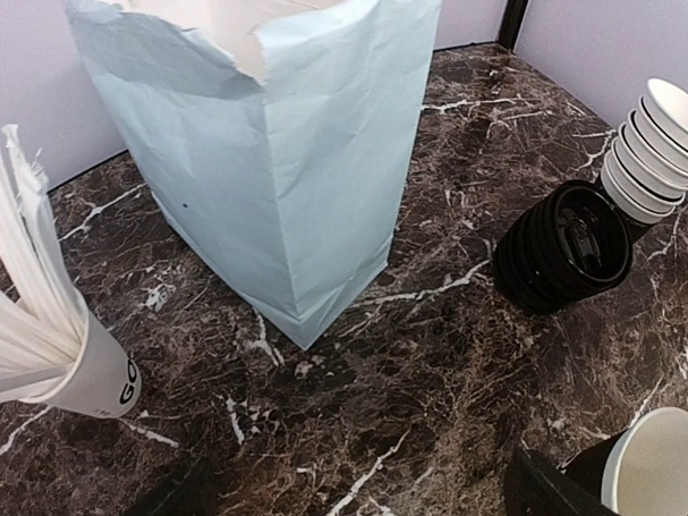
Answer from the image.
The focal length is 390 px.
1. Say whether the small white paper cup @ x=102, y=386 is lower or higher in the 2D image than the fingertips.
In the 2D image, the small white paper cup @ x=102, y=386 appears higher than the fingertips.
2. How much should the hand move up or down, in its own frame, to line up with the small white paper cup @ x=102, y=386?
The gripper should go 3.1 inches down.
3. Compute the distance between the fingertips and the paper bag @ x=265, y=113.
I estimate 4.7 inches.
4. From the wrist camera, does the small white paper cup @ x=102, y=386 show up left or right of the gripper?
The small white paper cup @ x=102, y=386? left.
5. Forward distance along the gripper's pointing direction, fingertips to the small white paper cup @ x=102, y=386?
Something like 4.4 inches.
